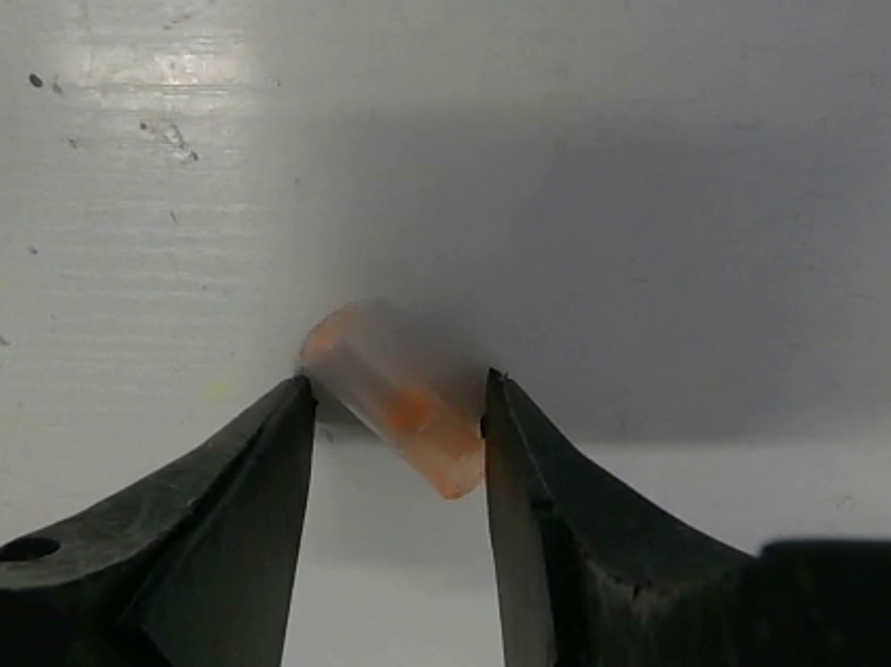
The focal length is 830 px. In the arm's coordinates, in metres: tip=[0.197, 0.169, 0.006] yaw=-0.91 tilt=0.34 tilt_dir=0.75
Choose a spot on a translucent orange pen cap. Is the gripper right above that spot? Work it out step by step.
Translucent orange pen cap: at (369, 356)
Where the gripper would land: (395, 396)
Gap right in the picture ≈ -0.004 m
Gap up in the picture ≈ 0.009 m
Picture right, in the arm's axes = (cos(yaw), sin(yaw)) = (cos(-0.91), sin(-0.91)) = (0.614, -0.790)
Picture up, in the arm's axes = (-sin(yaw), cos(yaw)) = (0.790, 0.614)
Move = gap right * picture right + gap up * picture up = -0.004 * (0.614, -0.790) + 0.009 * (0.790, 0.614) = (0.005, 0.009) m
Target = tip + move = (0.197, 0.169) + (0.005, 0.009) = (0.202, 0.178) m
Length of the move = sqrt(0.005^2 + 0.009^2) = 0.010 m
Lined up (within 0.02 m)? 0.010 < 0.02, so yes
